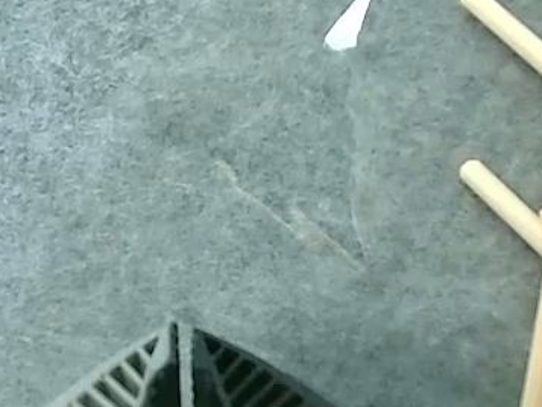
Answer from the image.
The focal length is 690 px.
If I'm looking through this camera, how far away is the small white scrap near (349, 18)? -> 159 mm
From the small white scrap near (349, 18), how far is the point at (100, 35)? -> 58 mm
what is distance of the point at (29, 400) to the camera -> 147 mm
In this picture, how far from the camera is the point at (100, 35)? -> 163 mm
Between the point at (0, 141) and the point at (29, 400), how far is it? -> 60 mm
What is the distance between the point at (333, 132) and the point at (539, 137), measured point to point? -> 43 mm
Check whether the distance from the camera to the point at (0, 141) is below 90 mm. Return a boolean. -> false
